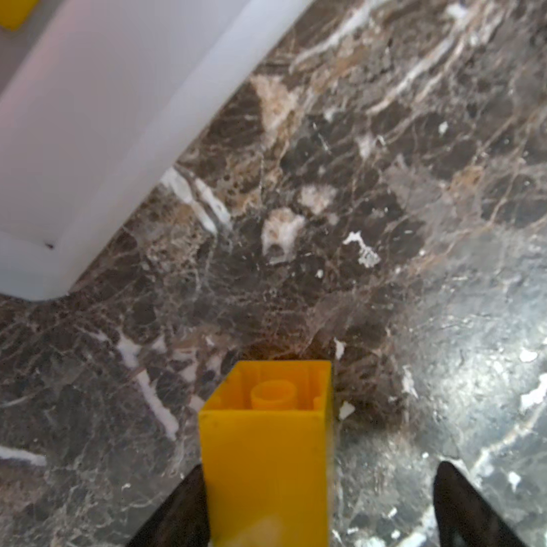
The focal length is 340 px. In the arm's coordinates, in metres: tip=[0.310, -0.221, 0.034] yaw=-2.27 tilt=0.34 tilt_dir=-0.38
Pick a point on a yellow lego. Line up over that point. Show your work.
Yellow lego: pixel (265, 418)
Where the gripper would land: (317, 482)
Gap right in the picture ≈ -0.011 m
Gap up in the picture ≈ 0.023 m
Picture right, in the arm's axes = (cos(yaw), sin(yaw)) = (cos(-2.27), sin(-2.27)) = (-0.644, -0.765)
Picture up, in the arm's axes = (-sin(yaw), cos(yaw)) = (0.765, -0.644)
Move = gap right × picture right + gap up × picture up = -0.011 × (-0.644, -0.765) + 0.023 × (0.765, -0.644) = (0.025, -0.006) m
Goal = tip + move = (0.310, -0.221) + (0.025, -0.006) = (0.335, -0.227) m
Distance to move = √(0.025² + (-0.006)²) = 0.026 m
Lined up before the move (within 0.02 m)? 0.026 ≥ 0.02, so no
